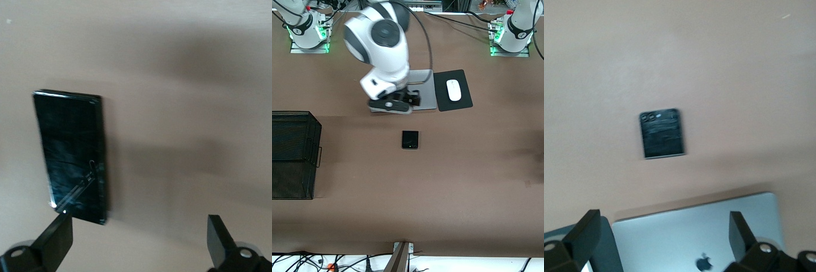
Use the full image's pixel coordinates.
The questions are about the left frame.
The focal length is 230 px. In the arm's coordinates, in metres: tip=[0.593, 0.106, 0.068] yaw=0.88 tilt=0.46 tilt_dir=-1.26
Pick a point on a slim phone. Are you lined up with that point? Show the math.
Slim phone: at (74, 154)
Where the gripper would land: (163, 161)
Gap right in the picture ≈ -0.097 m
Gap up in the picture ≈ -0.001 m
Picture right, in the arm's axes = (cos(yaw), sin(yaw)) = (cos(0.88), sin(0.88)) = (0.637, 0.771)
Picture up, in the arm's axes = (-sin(yaw), cos(yaw)) = (-0.771, 0.637)
Move = gap right * picture right + gap up * picture up = -0.097 * (0.637, 0.771) + (-0.001) * (-0.771, 0.637) = (-0.061, -0.075) m
Target = tip + move = (0.593, 0.106) + (-0.061, -0.075) = (0.532, 0.031) m
Distance to move = sqrt((-0.061)^2 + (-0.075)^2) = 0.097 m
Lined up (within 0.02 m)? 0.097 >= 0.02, so no
